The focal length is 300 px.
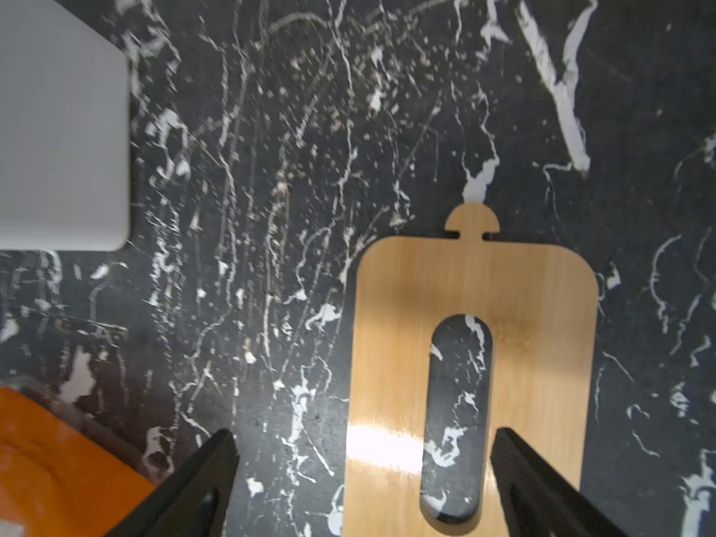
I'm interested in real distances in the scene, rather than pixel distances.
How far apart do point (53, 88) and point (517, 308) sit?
0.841 ft

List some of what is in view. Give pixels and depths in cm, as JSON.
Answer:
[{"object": "wooden lid", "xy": [534, 297], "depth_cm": 14.0}]

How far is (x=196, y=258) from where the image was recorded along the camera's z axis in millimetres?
193

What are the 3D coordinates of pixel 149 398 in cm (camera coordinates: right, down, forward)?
(-13.9, 8.1, 20.3)

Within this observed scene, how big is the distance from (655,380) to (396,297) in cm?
12.3

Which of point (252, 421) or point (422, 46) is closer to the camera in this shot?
point (422, 46)

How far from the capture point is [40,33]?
15.4cm

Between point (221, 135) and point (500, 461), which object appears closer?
point (500, 461)

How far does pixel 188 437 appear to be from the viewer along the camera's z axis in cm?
19.6

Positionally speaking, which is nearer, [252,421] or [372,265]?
[372,265]

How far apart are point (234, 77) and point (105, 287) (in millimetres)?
158

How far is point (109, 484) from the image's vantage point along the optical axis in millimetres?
187

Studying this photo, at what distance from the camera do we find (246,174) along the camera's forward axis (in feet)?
0.603

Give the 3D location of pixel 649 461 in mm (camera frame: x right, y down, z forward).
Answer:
(135, 83, 134)

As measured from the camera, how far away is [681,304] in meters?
0.131

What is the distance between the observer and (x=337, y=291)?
17.1 centimetres

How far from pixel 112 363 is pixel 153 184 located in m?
0.118

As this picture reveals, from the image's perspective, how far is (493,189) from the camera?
0.492 ft
